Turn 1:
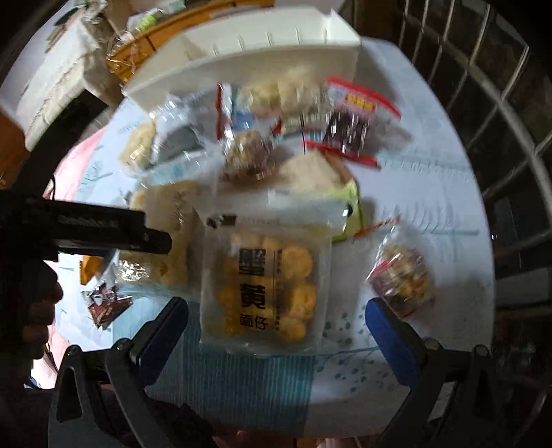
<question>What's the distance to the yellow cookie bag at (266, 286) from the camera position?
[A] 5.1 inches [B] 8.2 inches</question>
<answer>A</answer>
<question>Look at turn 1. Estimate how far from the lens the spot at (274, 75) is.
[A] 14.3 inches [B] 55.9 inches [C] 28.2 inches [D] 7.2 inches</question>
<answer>D</answer>
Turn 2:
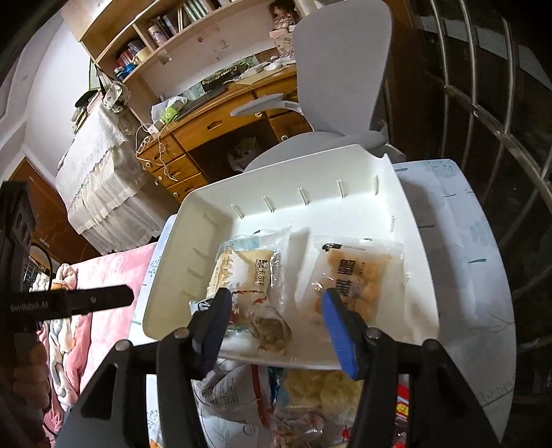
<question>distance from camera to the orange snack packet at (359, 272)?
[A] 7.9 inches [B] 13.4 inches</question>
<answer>A</answer>
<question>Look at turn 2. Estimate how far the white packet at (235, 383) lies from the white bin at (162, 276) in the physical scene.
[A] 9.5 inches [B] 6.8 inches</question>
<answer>B</answer>
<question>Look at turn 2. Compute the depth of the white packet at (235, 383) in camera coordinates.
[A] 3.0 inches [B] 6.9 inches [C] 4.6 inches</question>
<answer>B</answer>
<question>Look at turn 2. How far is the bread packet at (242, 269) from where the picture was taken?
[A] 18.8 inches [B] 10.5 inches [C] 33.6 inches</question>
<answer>B</answer>
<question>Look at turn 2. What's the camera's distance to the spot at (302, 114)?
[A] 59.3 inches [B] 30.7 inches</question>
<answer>B</answer>
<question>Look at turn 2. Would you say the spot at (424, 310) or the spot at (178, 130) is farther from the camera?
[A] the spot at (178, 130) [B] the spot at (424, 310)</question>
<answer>A</answer>
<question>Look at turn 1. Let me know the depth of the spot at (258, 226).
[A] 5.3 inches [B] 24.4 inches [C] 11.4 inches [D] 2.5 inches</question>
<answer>A</answer>
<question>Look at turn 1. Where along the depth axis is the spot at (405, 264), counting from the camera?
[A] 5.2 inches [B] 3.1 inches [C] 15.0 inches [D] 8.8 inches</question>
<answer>A</answer>
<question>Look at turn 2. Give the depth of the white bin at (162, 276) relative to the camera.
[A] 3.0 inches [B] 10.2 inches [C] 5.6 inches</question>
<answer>B</answer>
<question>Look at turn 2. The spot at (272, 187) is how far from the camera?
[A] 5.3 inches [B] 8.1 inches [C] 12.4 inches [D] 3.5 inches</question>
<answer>C</answer>
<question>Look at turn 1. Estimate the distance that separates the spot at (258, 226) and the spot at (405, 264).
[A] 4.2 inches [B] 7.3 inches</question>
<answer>A</answer>
